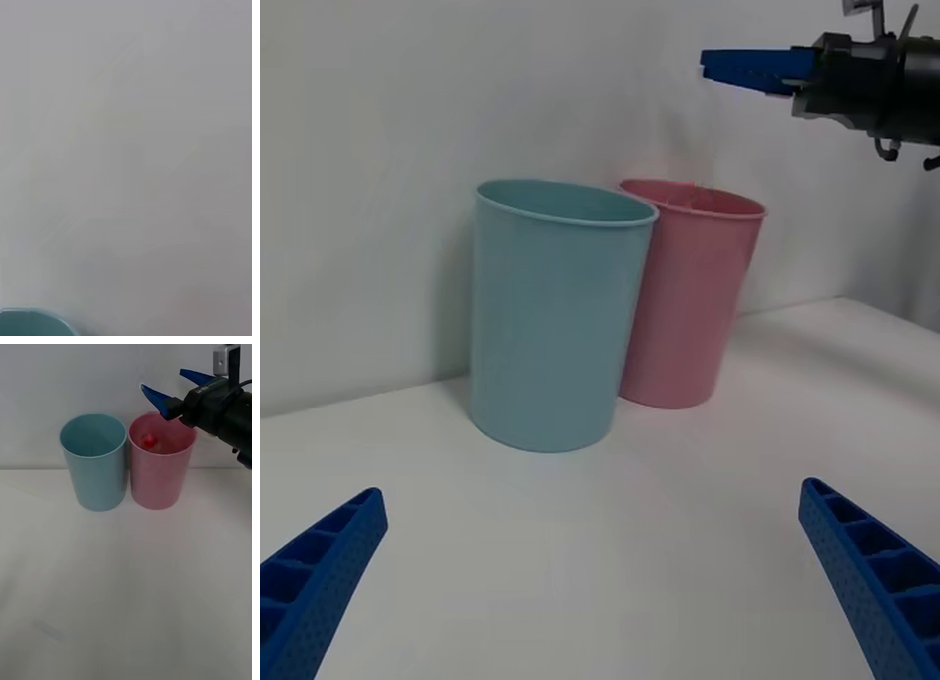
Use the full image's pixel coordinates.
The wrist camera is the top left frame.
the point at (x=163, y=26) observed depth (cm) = 19.0
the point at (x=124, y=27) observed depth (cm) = 20.6
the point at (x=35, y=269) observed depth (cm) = 36.2
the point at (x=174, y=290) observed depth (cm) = 23.4
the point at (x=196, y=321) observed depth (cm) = 22.7
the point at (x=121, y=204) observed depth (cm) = 24.7
